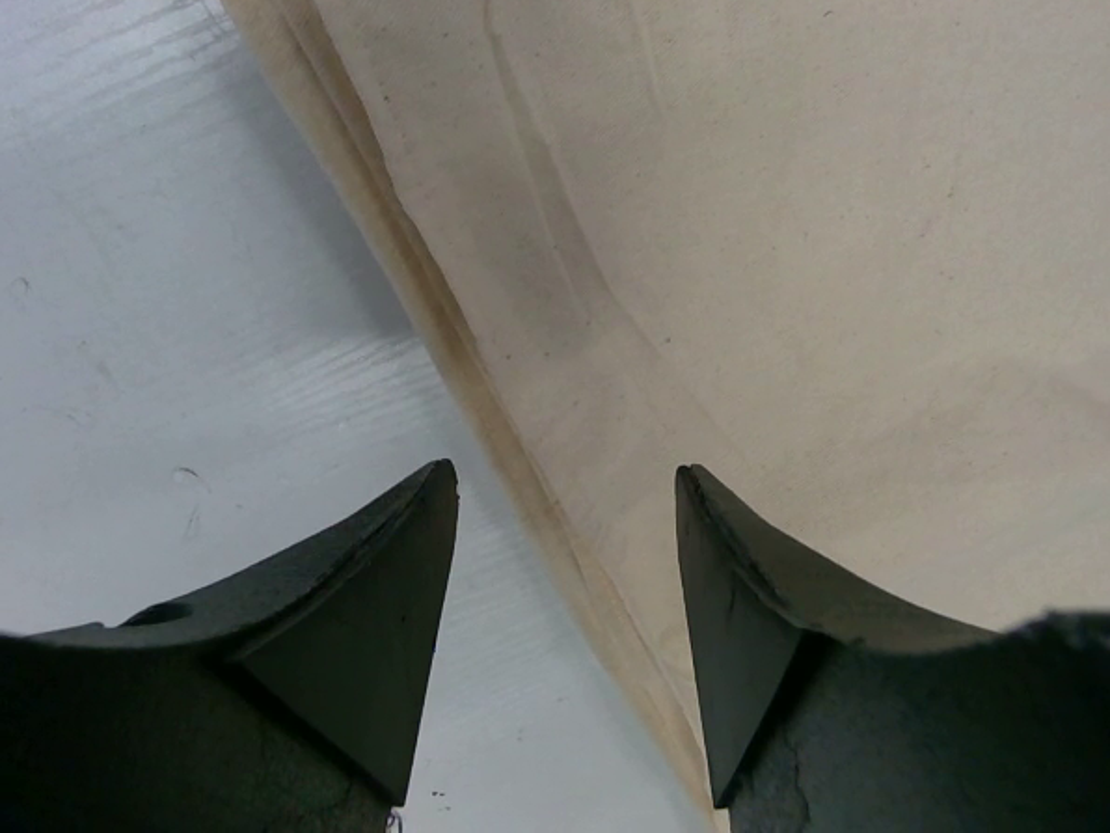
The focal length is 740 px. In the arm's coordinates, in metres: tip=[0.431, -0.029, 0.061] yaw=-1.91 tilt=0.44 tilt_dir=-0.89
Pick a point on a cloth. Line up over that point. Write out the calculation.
Cloth: at (816, 218)
Spot straight below the gripper: (534, 380)
Offset right in the image ≈ 0.072 m
Offset up in the image ≈ 0.036 m
Image right, in the arm's axes = (cos(yaw), sin(yaw)) = (cos(-1.91), sin(-1.91)) = (-0.333, -0.943)
Image up, in the arm's axes = (-sin(yaw), cos(yaw)) = (0.943, -0.333)
Move = offset right × image right + offset up × image up = 0.072 × (-0.333, -0.943) + 0.036 × (0.943, -0.333) = (0.010, -0.080) m
New position = tip + move = (0.431, -0.029) + (0.010, -0.080) = (0.441, -0.109) m
Length of the move = √(0.010² + (-0.080)²) = 0.081 m
Already lined up (within 0.02 m)? 0.081 ≥ 0.02, so no
